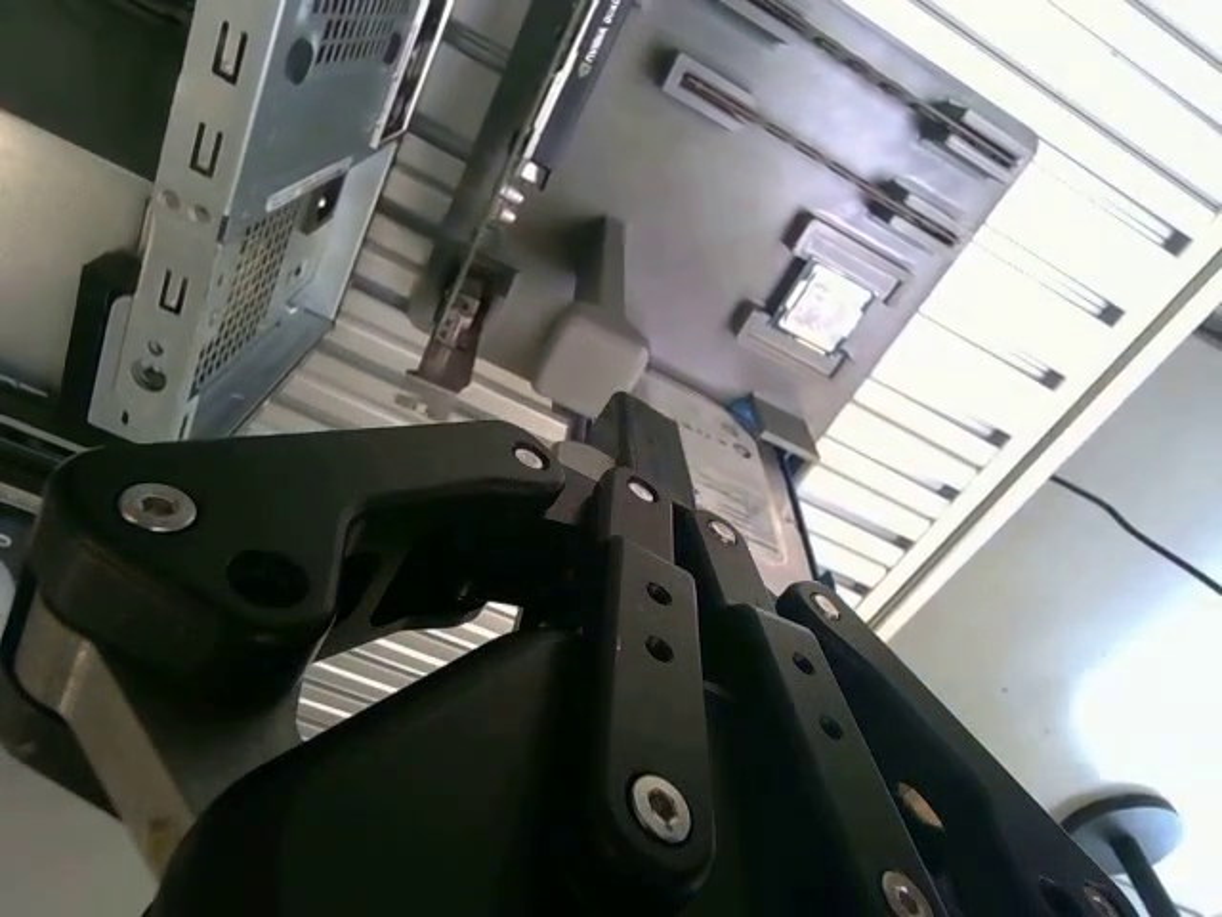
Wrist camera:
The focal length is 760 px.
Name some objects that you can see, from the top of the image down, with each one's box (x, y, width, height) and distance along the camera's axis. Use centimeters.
silver metal computer case: [90, 0, 363, 441], 18.3 cm
black round stand: [1064, 793, 118, 124], 191.2 cm

